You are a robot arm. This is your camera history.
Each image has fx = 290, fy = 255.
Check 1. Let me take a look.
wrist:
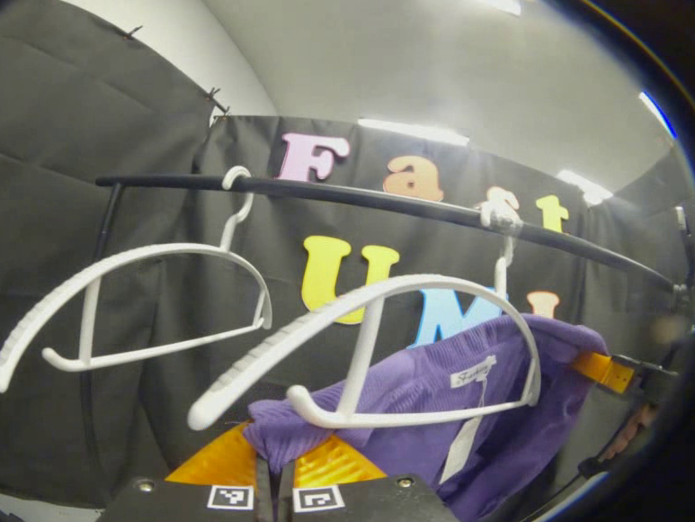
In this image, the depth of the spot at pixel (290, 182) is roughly 0.257 m.
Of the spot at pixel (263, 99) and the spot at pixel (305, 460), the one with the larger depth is the spot at pixel (263, 99).
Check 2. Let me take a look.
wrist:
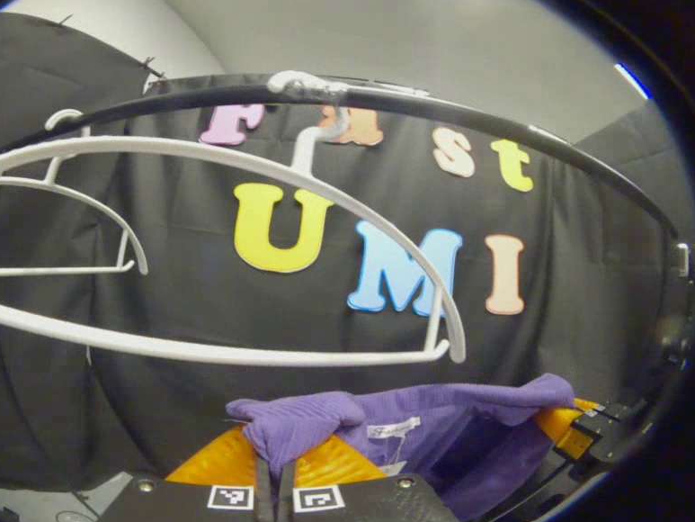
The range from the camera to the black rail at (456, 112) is 0.162 m.
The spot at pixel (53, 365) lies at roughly 0.484 m from the camera.
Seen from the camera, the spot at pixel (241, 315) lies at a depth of 0.817 m.
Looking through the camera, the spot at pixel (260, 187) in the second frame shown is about 0.900 m away.
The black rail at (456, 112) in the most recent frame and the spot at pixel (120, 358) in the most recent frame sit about 1.098 m from each other.
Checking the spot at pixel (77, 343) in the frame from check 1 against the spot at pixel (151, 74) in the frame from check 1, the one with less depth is the spot at pixel (77, 343) in the frame from check 1.
